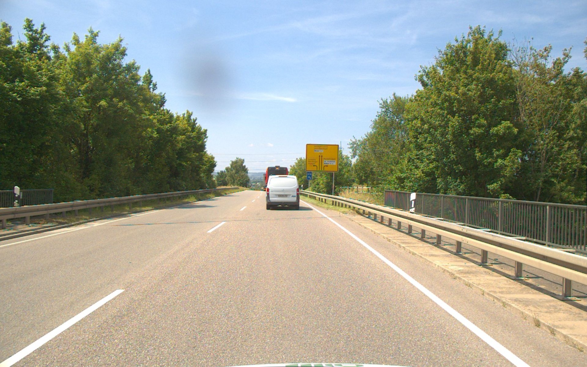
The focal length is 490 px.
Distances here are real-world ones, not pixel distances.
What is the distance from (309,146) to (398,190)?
3229 centimetres

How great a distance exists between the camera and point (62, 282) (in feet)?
24.7

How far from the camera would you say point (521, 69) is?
2401cm

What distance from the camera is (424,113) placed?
75.5 feet

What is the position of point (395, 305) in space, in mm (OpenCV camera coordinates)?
(1224, 1503, 6235)

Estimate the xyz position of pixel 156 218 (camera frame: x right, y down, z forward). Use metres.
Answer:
(-5.97, 1.53, 20.69)

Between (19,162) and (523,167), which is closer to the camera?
(19,162)

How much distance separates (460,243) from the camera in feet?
34.1

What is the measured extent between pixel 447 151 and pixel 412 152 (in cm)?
1100

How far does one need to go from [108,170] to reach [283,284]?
82.6ft

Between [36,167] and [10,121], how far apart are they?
8.47 feet

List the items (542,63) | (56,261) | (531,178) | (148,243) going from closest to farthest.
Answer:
(56,261)
(148,243)
(531,178)
(542,63)

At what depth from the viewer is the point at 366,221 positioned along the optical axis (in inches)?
726

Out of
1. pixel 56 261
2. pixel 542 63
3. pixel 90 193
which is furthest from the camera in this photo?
pixel 90 193

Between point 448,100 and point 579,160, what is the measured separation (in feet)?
25.9

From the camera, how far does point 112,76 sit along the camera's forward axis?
29229 mm

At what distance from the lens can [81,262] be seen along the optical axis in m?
9.34

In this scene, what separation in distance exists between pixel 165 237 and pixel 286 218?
8020 mm

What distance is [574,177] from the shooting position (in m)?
25.0

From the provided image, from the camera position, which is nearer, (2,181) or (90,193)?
(2,181)

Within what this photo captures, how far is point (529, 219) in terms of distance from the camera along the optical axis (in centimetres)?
1184

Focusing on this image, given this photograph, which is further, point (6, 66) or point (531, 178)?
point (531, 178)

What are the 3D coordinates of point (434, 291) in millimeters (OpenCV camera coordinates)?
(1935, 1502, 7010)
